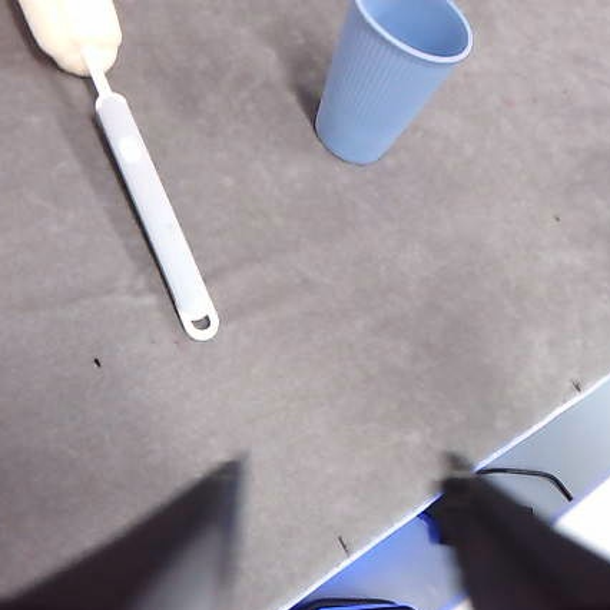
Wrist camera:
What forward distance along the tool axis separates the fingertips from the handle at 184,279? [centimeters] 23.9 cm forward.
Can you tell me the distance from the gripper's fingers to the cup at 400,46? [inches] The fingertips are 12.9 in from the cup at 400,46.
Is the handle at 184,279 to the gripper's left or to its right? The answer is left.
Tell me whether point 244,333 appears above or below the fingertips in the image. Point 244,333 appears above the fingertips in the image.
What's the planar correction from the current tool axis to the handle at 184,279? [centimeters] The alignment correction needed for the handle at 184,279 in the gripper's frame is 8.9 cm left and 2.2 cm down.
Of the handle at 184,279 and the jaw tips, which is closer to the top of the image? The handle at 184,279 is closer to the top edge than the jaw tips.
